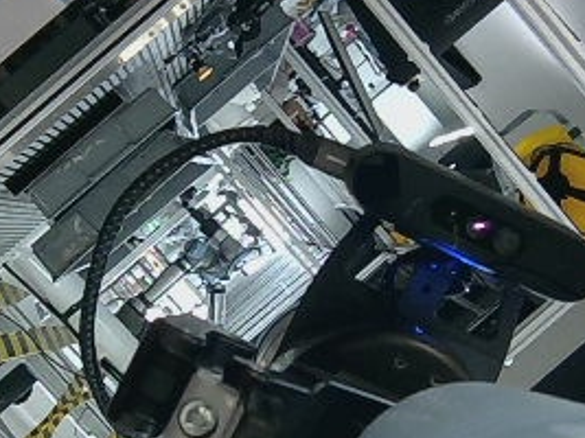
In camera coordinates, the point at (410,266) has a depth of 12.8in.
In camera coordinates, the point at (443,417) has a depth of 7.1in.
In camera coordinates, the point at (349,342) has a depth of 11.9in.
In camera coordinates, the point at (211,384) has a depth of 9.1in.
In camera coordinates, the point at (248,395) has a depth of 9.3in.
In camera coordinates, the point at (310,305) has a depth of 12.5in.
